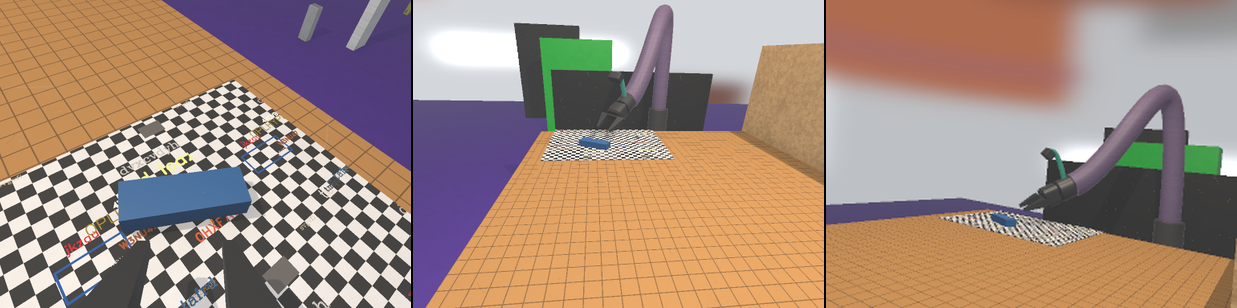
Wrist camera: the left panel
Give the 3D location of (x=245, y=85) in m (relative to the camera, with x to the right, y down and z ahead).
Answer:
(0.045, -0.076, 0.297)

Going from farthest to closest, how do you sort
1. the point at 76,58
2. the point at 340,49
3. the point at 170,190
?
the point at 340,49
the point at 76,58
the point at 170,190

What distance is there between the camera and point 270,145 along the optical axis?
0.24 meters

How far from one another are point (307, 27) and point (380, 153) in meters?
1.85

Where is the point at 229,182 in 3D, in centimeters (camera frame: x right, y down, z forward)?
(1.7, 2.0, 19.0)

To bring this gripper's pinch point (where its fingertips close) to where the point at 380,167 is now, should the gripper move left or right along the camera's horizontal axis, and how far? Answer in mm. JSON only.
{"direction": "right", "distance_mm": 165}

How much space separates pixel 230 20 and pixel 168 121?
6.521 feet

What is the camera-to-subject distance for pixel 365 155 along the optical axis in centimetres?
24.4

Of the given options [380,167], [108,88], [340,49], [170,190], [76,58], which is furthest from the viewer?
[340,49]

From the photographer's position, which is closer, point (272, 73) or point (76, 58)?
point (76, 58)

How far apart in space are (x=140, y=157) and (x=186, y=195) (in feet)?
0.20

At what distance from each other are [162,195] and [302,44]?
197.1 cm

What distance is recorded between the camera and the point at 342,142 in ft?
0.83

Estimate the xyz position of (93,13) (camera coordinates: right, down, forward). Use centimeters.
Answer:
(-15.6, -19.8, 37.5)

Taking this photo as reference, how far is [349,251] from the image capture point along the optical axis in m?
0.18

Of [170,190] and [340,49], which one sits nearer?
[170,190]

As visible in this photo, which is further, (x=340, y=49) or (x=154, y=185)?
(x=340, y=49)

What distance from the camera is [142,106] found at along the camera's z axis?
0.26 metres

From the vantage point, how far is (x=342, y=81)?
5.220ft

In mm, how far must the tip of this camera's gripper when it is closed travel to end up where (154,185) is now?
59

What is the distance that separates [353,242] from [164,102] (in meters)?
0.20

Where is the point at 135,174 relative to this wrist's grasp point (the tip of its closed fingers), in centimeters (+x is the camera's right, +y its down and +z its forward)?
(-4.5, -3.1, 7.4)

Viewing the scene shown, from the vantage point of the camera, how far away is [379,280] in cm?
17.3

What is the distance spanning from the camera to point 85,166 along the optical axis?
0.21m

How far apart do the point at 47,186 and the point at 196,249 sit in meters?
0.12

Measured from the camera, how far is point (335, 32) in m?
1.99
